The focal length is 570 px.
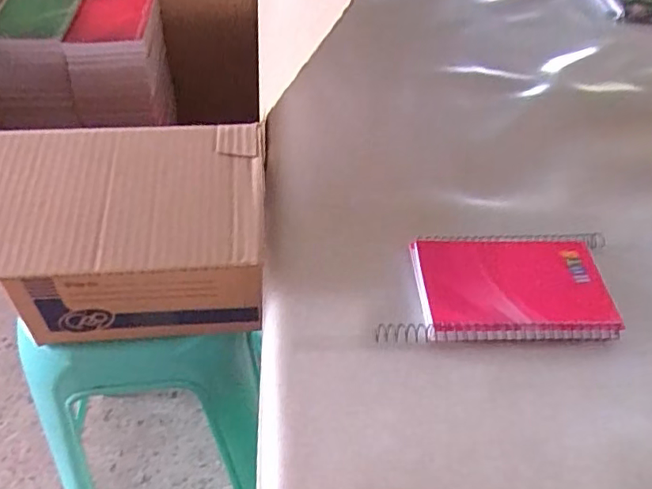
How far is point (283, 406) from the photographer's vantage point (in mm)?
340

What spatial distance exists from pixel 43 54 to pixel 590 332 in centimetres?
54.2

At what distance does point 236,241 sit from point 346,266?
8.2 cm

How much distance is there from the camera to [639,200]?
477 millimetres

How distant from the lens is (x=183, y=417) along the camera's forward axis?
117.9cm

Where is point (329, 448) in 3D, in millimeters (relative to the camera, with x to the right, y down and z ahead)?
(2, 115, 324)

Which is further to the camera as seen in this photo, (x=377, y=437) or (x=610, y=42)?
(x=610, y=42)

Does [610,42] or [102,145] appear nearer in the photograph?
[102,145]

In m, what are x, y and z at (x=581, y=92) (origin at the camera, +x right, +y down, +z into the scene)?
(0.249, -0.148, 0.559)

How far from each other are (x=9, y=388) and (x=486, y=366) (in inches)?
45.24

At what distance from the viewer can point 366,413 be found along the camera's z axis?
0.34m

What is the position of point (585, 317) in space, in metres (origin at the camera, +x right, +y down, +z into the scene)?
(0.171, 0.048, 0.378)

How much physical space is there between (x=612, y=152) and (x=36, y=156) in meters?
0.48

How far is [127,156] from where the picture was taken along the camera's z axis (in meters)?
0.44

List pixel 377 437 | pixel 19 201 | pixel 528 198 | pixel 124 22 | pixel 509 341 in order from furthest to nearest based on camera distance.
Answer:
1. pixel 124 22
2. pixel 528 198
3. pixel 19 201
4. pixel 509 341
5. pixel 377 437

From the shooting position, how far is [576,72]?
590mm

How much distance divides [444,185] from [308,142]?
12.0 cm

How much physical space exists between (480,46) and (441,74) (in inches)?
2.63

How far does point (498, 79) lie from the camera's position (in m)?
0.58

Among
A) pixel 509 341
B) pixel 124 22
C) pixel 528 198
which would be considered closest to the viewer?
pixel 509 341

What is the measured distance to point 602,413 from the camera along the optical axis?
0.34 metres

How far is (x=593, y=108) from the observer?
1.801 ft

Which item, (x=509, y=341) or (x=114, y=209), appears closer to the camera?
(x=509, y=341)
